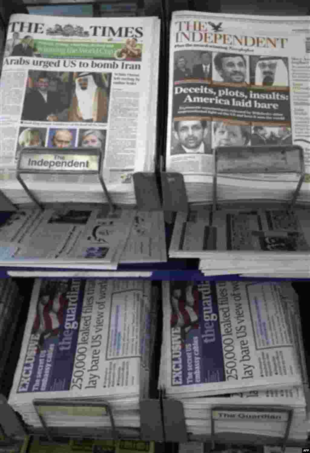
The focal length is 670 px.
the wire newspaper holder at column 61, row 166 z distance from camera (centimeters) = 122
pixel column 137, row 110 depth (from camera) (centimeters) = 129
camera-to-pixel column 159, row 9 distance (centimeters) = 139
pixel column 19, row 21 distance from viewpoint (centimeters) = 136
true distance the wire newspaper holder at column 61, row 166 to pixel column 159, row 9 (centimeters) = 42
